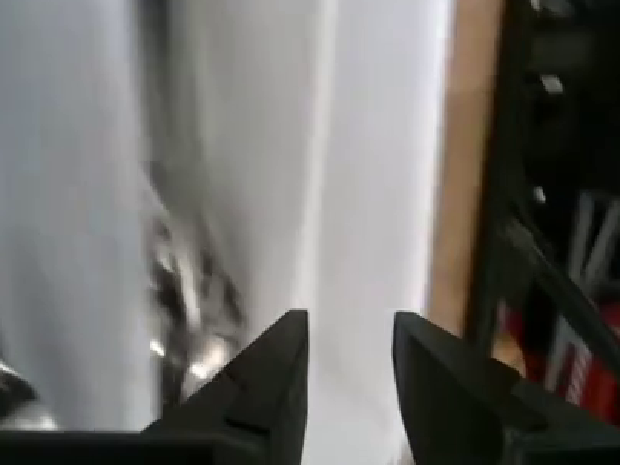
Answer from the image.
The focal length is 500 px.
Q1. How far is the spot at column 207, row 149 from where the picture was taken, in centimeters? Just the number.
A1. 13.0

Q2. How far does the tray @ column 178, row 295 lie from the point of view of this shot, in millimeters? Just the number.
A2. 130

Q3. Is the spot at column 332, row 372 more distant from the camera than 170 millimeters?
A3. yep

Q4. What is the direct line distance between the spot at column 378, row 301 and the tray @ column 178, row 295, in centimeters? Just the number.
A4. 9.5

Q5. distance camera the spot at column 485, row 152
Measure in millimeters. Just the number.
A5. 429

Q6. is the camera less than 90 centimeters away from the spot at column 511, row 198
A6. yep

